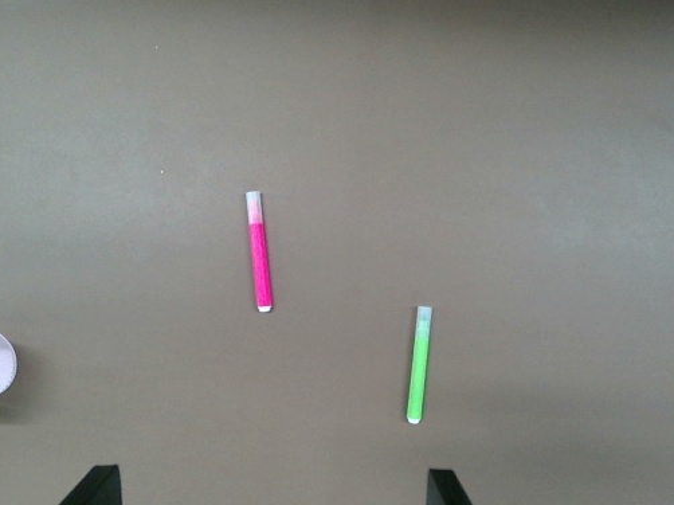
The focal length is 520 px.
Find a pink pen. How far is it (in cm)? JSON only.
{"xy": [253, 196], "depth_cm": 57.1}
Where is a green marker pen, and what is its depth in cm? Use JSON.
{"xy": [423, 316], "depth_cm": 57.8}
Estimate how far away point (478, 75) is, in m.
0.562
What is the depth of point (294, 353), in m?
0.588
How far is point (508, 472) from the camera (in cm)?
59.2
